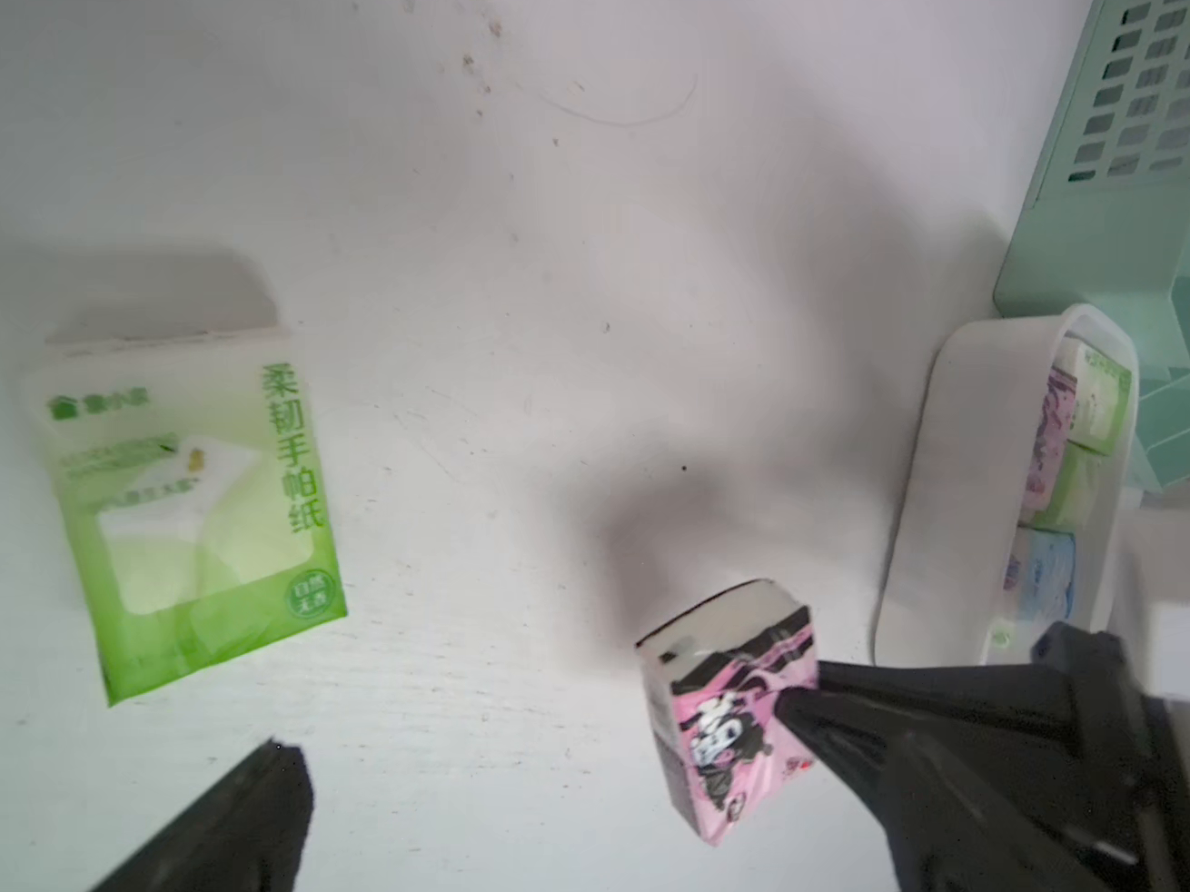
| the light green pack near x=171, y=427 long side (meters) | 0.072 |
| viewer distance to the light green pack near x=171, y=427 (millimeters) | 135 |
